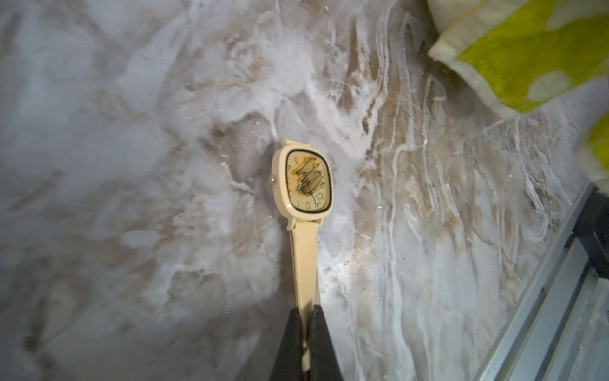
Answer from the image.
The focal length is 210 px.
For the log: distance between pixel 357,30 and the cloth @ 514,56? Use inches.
3.7 in
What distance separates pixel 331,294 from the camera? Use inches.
4.2 in
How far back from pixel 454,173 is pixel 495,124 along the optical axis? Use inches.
1.1 in
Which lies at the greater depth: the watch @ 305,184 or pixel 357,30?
Pixel 357,30
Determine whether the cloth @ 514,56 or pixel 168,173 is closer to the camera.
Pixel 168,173
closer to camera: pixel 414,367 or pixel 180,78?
Pixel 180,78
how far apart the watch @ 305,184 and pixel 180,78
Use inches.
2.8 in
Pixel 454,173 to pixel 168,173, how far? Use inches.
7.0 in
